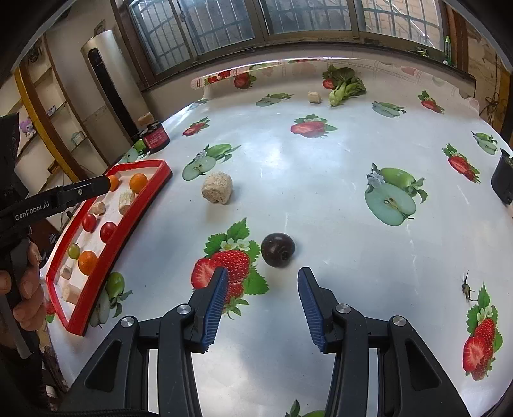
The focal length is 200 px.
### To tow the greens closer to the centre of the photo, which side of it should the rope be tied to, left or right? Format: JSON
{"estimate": "left"}

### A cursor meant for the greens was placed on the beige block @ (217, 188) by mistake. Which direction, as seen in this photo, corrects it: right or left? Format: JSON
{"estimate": "right"}

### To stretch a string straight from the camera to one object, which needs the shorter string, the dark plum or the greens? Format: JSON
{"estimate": "the dark plum"}

